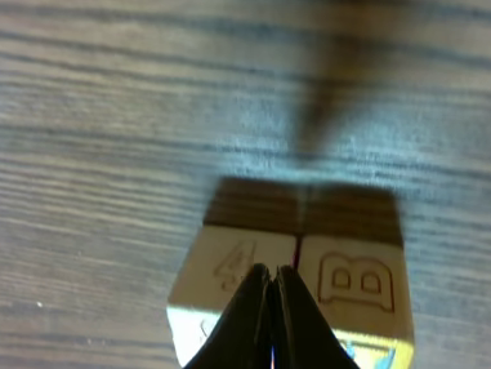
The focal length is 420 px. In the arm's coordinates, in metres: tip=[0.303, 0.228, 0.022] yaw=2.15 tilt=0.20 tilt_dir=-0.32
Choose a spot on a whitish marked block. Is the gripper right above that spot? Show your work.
Whitish marked block: pixel (227, 248)
Going straight down, the gripper lands at: (286, 205)
Offset right in the picture ~ -0.017 m
Offset up in the picture ~ -0.011 m
Picture right, in the arm's axes = (cos(yaw), sin(yaw)) = (cos(2.15), sin(2.15)) = (-0.547, 0.837)
Picture up, in the arm's axes = (-sin(yaw), cos(yaw)) = (-0.837, -0.547)
Move = offset right * picture right + offset up * picture up = -0.017 * (-0.547, 0.837) + (-0.011) * (-0.837, -0.547) = (0.019, -0.008) m
Goal = tip + move = (0.303, 0.228) + (0.019, -0.008) = (0.322, 0.220) m
Distance to move = sqrt(0.019**2 + (-0.008)**2) = 0.021 m
Lined up (within 0.02 m)? 0.021 >= 0.02, so no
